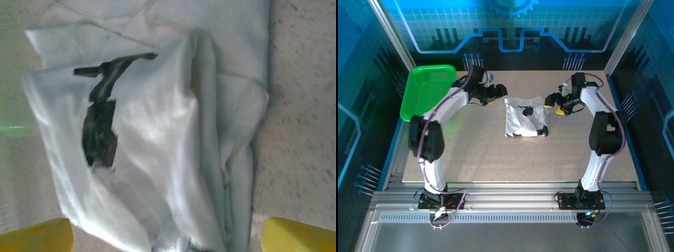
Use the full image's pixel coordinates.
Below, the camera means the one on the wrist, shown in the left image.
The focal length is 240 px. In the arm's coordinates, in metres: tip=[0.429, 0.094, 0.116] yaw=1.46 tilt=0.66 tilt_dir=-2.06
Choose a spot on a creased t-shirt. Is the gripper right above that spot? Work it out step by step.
Creased t-shirt: at (168, 157)
Going straight down, the gripper lands at: (247, 162)
Offset right in the image ~ -0.042 m
Offset up in the image ~ 0.007 m
Image right, in the arm's axes = (cos(yaw), sin(yaw)) = (cos(1.46), sin(1.46)) = (0.111, 0.994)
Image up, in the arm's axes = (-sin(yaw), cos(yaw)) = (-0.994, 0.111)
Move = offset right * image right + offset up * image up = -0.042 * (0.111, 0.994) + 0.007 * (-0.994, 0.111) = (-0.012, -0.041) m
Target = tip + move = (0.429, 0.094) + (-0.012, -0.041) = (0.417, 0.053) m
Length of the move = sqrt((-0.012)**2 + (-0.041)**2) = 0.043 m
Lined up (within 0.02 m)? 0.043 >= 0.02, so no
